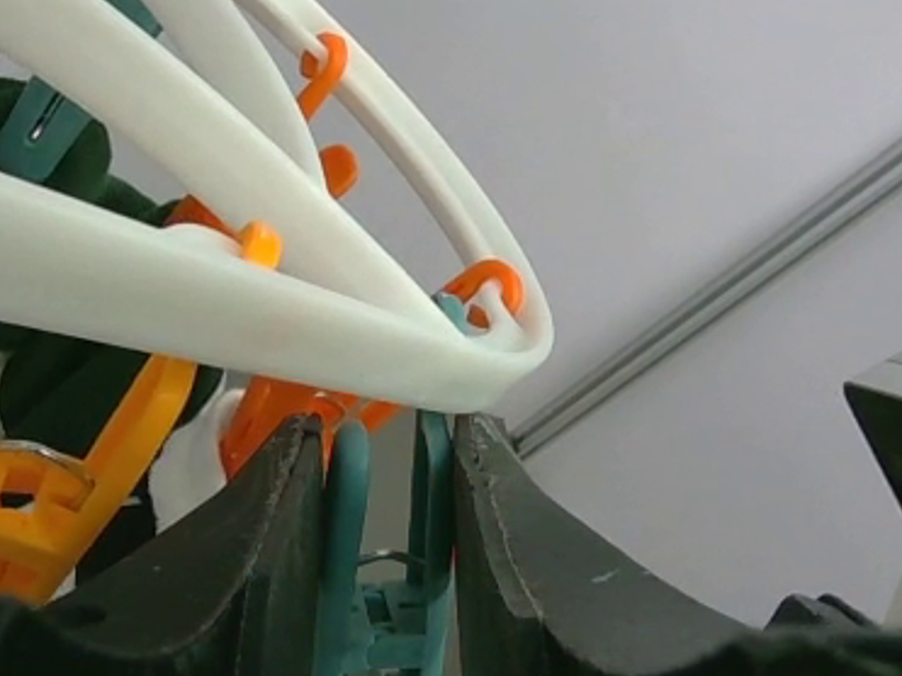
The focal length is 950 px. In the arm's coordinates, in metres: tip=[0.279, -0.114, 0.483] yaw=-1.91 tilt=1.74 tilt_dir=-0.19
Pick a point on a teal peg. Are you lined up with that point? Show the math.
Teal peg: at (373, 643)
Going straight down, the gripper lands at: (385, 437)
Error right in the picture ~ 0.011 m
Error up in the picture ~ -0.024 m
Picture right, in the arm's axes = (cos(yaw), sin(yaw)) = (cos(-1.91), sin(-1.91)) = (-0.333, -0.943)
Picture up, in the arm's axes = (-sin(yaw), cos(yaw)) = (0.943, -0.333)
Move = error right * picture right + error up * picture up = 0.011 * (-0.333, -0.943) + (-0.024) * (0.943, -0.333) = (-0.026, -0.002) m
Goal = tip + move = (0.279, -0.114) + (-0.026, -0.002) = (0.253, -0.116) m
Distance to move = sqrt((-0.026)**2 + (-0.002)**2) = 0.026 m
Lined up (within 0.02 m)? 0.026 >= 0.02, so no
